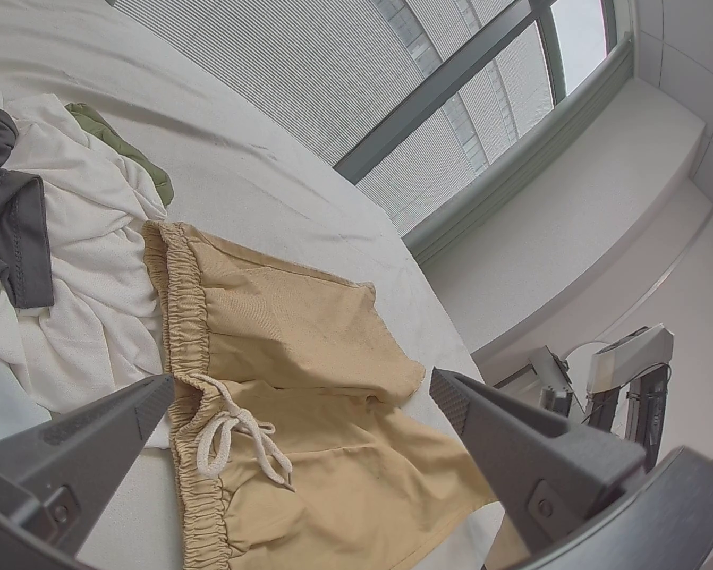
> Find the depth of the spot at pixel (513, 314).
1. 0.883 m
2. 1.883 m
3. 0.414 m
2. 1.883 m
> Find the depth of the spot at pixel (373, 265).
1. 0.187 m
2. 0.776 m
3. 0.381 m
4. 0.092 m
2. 0.776 m
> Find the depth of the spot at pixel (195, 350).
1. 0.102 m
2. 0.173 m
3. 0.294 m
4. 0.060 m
2. 0.173 m
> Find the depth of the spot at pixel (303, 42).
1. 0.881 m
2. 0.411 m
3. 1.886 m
1. 0.881 m
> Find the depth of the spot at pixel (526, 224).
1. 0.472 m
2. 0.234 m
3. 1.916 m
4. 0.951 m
3. 1.916 m
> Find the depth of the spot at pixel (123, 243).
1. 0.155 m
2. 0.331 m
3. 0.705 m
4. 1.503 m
1. 0.155 m
